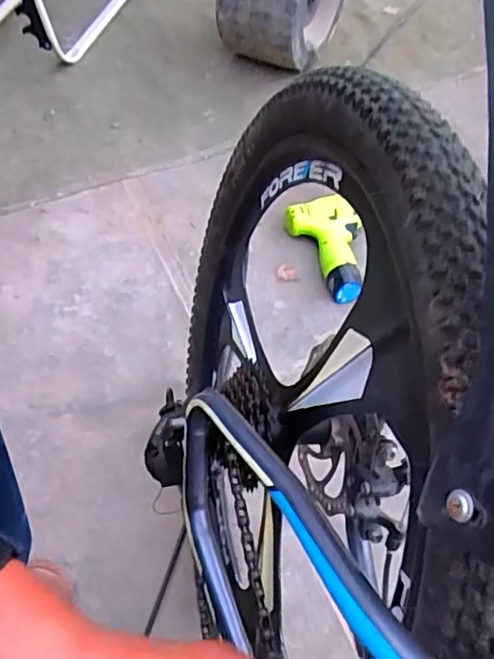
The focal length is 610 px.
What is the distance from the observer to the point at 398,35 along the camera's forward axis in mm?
1152

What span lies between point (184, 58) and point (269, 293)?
524mm

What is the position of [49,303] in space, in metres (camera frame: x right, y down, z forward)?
(-0.297, -0.038, 0.899)

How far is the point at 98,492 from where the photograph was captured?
739 mm

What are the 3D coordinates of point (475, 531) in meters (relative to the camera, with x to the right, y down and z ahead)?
(0.081, 0.072, 0.216)

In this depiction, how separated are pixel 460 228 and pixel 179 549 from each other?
54.2cm

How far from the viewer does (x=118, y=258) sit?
0.955 metres

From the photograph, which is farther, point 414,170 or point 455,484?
point 414,170

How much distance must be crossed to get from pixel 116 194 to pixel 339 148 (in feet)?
2.240

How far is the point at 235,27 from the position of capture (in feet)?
3.441

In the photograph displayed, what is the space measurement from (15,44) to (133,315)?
66.7 cm

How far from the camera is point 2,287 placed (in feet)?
3.009

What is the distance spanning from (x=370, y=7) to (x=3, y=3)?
2.243ft

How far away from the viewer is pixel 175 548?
695mm

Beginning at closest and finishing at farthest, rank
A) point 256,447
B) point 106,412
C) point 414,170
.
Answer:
point 414,170 → point 256,447 → point 106,412

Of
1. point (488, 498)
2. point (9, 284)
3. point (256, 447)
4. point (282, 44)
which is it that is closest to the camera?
point (488, 498)

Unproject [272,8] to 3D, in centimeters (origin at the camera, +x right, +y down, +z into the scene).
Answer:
(3.7, -49.3, 96.5)

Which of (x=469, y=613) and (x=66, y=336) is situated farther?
(x=66, y=336)

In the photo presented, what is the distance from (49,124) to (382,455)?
2.928 feet

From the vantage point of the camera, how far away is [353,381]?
386 millimetres

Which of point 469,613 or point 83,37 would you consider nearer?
point 469,613

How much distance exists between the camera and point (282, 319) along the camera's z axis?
2.811 feet

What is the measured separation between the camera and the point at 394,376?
0.348 m
